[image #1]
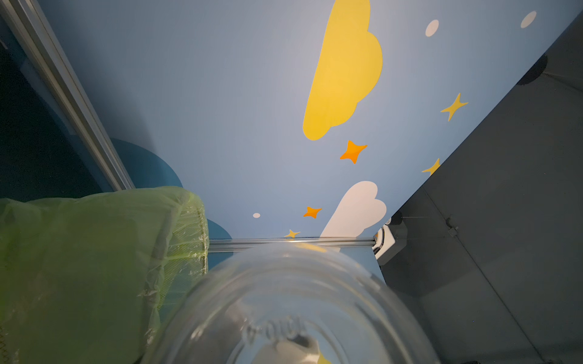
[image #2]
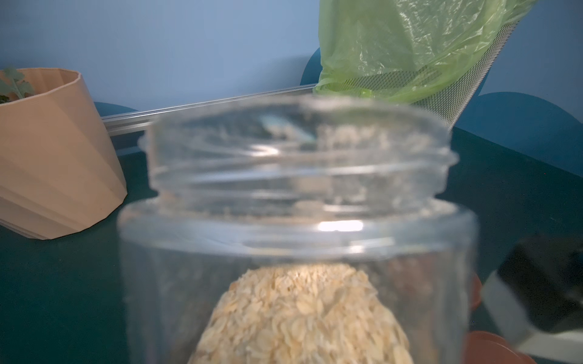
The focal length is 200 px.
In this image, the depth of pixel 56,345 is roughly 8.1 inches.
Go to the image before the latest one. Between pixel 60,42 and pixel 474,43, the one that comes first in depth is pixel 60,42.
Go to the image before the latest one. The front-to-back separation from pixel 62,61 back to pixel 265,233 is 18.1 inches.
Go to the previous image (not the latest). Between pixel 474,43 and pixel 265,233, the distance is 27.6 inches.
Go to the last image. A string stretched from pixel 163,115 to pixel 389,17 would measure 17.3 inches.
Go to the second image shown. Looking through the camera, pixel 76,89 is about 9.8 inches away.
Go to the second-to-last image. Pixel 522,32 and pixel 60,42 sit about 30.0 inches from each other.
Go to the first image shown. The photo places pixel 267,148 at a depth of 19.3 inches.
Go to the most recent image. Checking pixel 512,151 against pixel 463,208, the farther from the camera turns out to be pixel 512,151.
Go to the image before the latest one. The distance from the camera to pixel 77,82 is 13.2 inches.
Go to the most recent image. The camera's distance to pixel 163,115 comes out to 17.3 inches.
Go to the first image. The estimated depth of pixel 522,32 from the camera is 14.4 inches.
